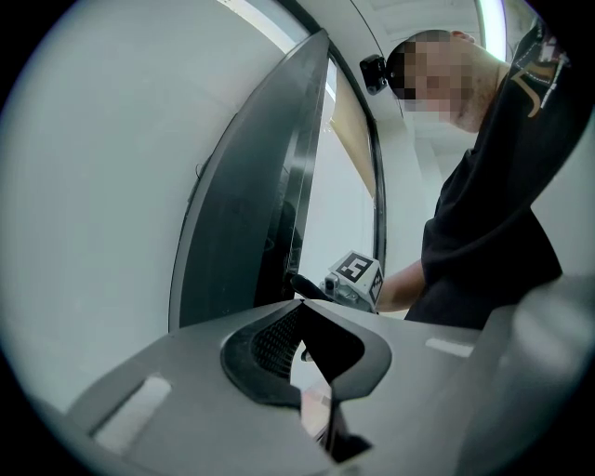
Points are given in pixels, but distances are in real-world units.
what is distance between pixel [327, 218] and pixel [333, 294]
Tell me briefly.
=> Close to 19 cm.
In terms of distance from the camera, does pixel [392, 190] exceed pixel [333, 294]?
=> Yes
Assess if pixel [318, 244] is at a larger distance from the camera than pixel [377, 132].
=> No
Which lies at the greater depth: pixel [327, 218] or pixel [383, 146]? Tell me briefly.
=> Probably pixel [383, 146].
